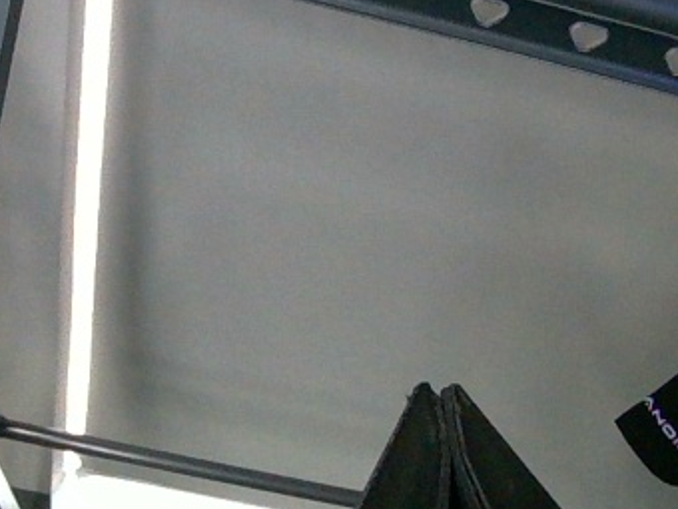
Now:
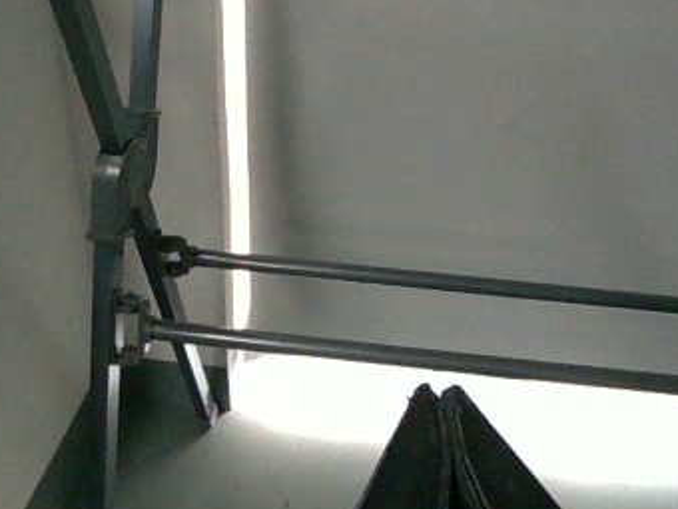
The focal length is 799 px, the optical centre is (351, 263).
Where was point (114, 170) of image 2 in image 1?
out of view
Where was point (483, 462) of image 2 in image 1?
on the gripper
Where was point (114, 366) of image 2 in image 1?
out of view
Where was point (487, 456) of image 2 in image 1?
on the gripper
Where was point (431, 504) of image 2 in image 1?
on the gripper
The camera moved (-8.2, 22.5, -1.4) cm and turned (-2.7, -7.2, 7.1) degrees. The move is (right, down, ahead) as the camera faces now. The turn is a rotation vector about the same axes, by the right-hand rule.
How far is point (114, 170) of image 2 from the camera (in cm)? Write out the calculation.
In image 1: out of view, so can't triangulate
Depth: about 91.0 cm
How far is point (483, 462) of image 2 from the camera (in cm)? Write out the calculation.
In image 1: it moves with the camera, so can't triangulate
Depth: about 8.2 cm
